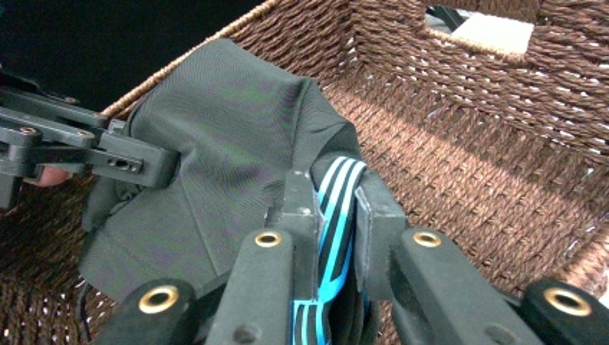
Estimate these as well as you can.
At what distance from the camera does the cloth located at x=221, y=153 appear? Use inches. 6.8 in.
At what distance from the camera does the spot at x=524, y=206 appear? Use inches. 8.2 in.
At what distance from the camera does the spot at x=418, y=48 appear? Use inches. 10.4 in.
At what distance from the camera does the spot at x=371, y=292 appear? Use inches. 3.1 in.
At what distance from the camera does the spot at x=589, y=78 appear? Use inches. 7.0 in.
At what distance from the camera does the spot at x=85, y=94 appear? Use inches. 30.2 in.
